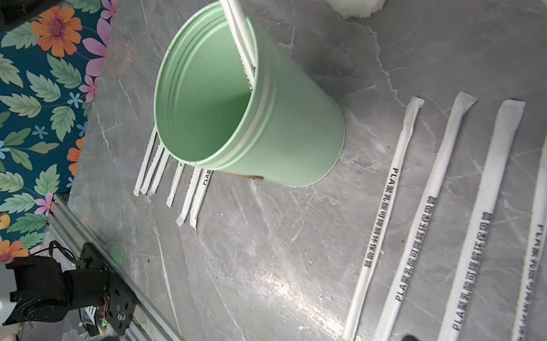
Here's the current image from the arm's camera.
Please report the distance between the lens and the mint-green cup at pixel (296, 134). In millimeters, please. Leave out the unit.
=> 221
What depth would a depth sensor at the camera report for the spot at (363, 125), in millimeters? Leave out the unit.
=> 294
I'd like the distance from the camera to the spot at (335, 215). In millimeters, please. Leave out the unit.
=> 294
Is the spot at (545, 212) more in the foreground than the spot at (426, 104)? Yes or no?
=> Yes
Pick the farther one: the spot at (321, 128) or the spot at (102, 125).
=> spot at (102, 125)
I'd like the distance from the camera to the spot at (135, 151). In millimeters, please. Leave out the unit.
=> 501
Taking depth into account, what's the distance between the spot at (335, 215) and the mint-green cup at pixel (296, 134), in millimeters? Leave out the unit.
=> 110
